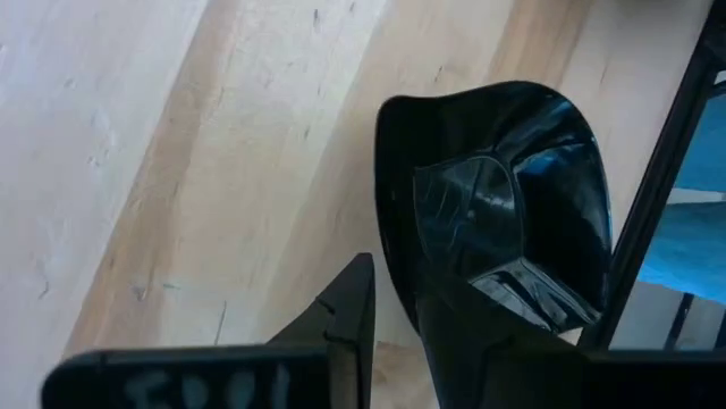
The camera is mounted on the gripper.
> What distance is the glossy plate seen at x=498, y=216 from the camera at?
~11.1 cm
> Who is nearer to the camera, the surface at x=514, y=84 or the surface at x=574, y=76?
The surface at x=514, y=84
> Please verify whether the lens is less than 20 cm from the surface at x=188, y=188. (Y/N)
Y
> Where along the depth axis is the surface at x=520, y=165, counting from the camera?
~10.9 cm
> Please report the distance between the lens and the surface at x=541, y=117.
~10.5 cm
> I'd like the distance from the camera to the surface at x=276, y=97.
~10.9 cm
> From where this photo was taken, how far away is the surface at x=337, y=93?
~11.5 cm
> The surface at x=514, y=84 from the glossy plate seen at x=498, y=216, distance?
~3.8 cm
